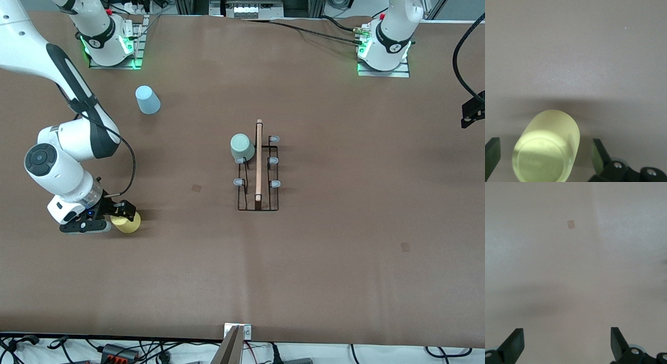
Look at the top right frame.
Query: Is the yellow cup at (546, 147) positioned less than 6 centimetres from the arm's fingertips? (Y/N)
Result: Y.
